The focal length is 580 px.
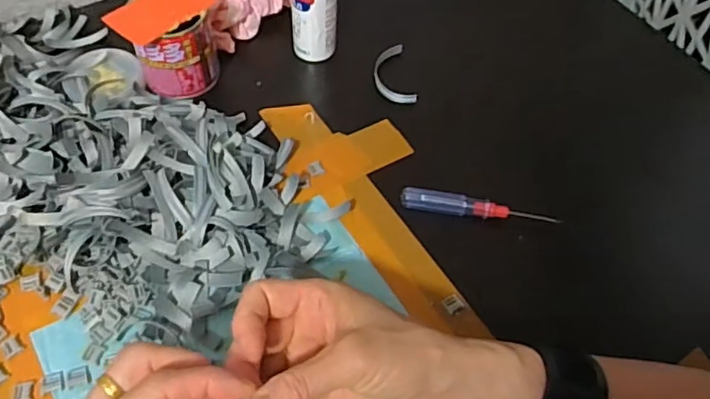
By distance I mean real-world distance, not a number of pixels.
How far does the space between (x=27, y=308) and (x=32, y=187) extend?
97 millimetres

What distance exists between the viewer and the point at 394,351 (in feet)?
0.975

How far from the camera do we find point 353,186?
1.533 ft

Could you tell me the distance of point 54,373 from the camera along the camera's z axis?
0.372 m

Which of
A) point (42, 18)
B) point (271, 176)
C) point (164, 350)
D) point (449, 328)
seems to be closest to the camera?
point (164, 350)

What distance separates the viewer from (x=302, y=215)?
0.447 metres

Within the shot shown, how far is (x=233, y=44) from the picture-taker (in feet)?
1.771

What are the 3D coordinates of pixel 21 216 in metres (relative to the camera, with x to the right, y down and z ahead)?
(-0.237, 0.012, 0.416)

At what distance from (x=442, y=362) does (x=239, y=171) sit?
21.1cm

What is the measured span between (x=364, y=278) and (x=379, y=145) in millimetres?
126

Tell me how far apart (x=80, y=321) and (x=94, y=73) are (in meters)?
0.225

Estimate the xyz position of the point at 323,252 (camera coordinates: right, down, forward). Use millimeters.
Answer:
(-23, 38, 425)

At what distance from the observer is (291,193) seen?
448 millimetres

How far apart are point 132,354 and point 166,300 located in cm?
12.1

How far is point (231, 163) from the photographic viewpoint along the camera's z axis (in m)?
0.434

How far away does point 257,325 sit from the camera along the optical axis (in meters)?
0.301

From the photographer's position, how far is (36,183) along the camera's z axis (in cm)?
44.3

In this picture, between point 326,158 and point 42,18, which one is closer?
point 326,158

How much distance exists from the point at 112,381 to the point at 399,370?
13.7cm

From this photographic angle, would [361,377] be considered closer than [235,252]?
Yes

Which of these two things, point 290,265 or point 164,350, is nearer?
point 164,350

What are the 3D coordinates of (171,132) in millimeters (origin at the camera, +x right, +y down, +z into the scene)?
(-144, -53, 460)

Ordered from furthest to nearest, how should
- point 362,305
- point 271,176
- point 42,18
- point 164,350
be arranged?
point 42,18 → point 271,176 → point 362,305 → point 164,350
